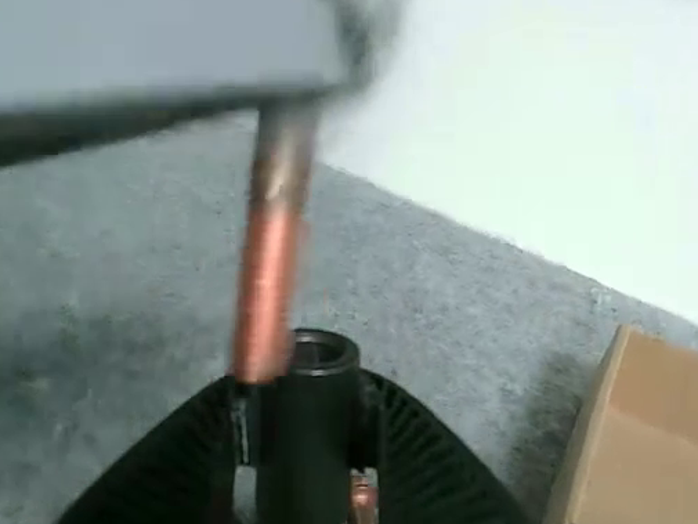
> I need to know which of the black sleeve @ (308,437) and point (35,260) is farther from the camera.
a) the black sleeve @ (308,437)
b) point (35,260)
b
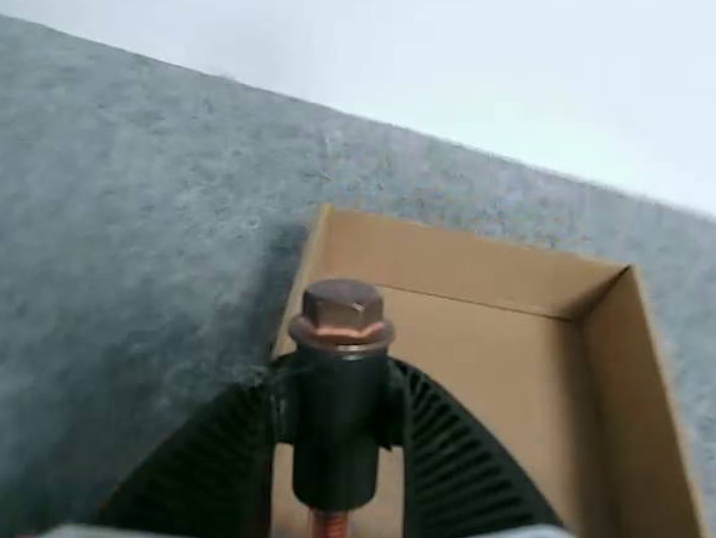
> I need to know which of the cardboard box @ (517,338) and the black sleeve @ (334,428) is farther from the camera.
a) the black sleeve
b) the cardboard box
b
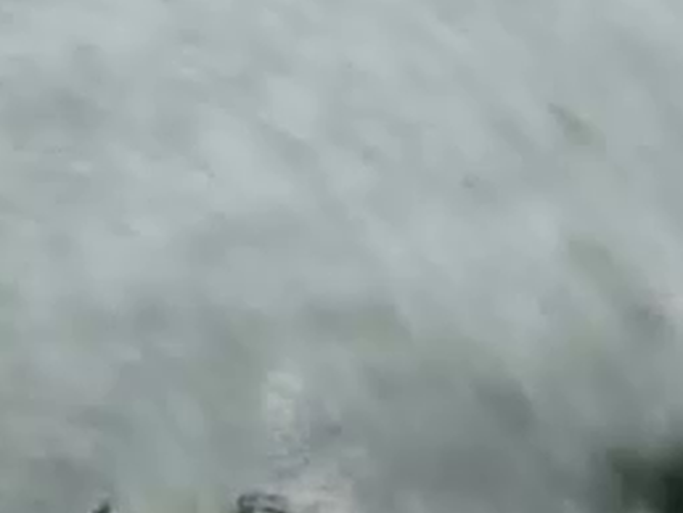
> I need to know which of point (626,405) and point (438,9) is farther from the camera.
a) point (438,9)
b) point (626,405)
a
